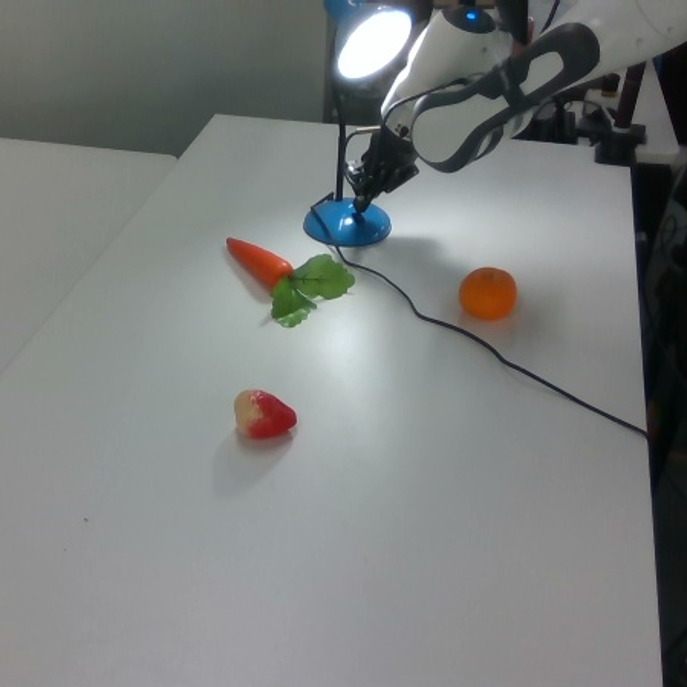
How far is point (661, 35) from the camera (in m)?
0.962
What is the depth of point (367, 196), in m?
1.410
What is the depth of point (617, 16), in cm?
96.8
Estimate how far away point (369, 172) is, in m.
1.359
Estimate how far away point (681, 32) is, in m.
0.958
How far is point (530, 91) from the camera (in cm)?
103.5
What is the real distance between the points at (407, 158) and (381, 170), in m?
0.049
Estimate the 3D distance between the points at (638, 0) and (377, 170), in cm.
45.8
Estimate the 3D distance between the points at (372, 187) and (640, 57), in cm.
45.4
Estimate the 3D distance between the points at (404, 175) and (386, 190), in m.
0.035
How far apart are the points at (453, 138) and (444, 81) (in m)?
0.121
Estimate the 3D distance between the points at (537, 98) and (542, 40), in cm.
6.2
